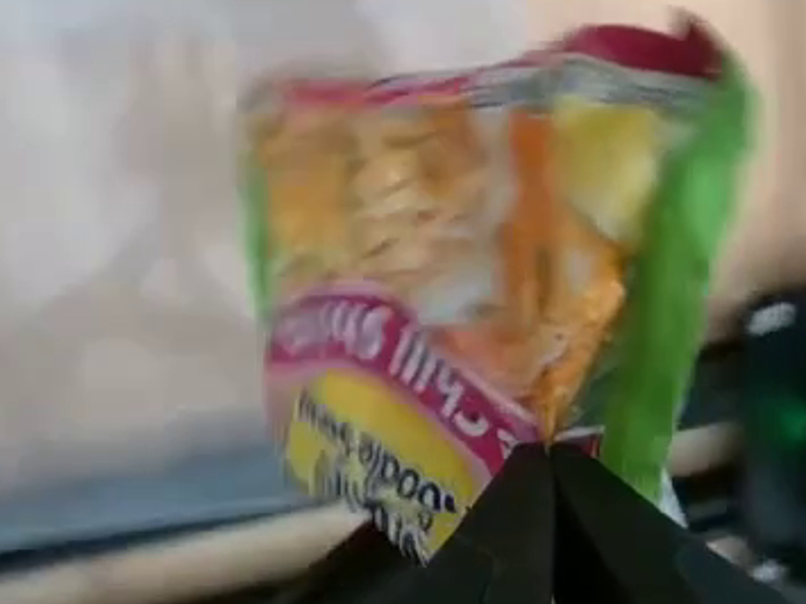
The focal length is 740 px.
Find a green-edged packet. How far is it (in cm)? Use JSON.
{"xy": [484, 298], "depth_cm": 11.7}
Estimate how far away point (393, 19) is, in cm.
21.5
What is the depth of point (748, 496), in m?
0.270
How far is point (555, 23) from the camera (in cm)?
22.5
